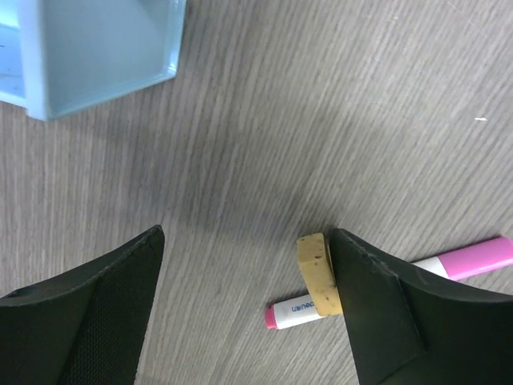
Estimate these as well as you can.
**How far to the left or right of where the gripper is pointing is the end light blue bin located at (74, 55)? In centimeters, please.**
3.5cm left

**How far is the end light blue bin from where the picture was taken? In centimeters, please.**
6.5cm

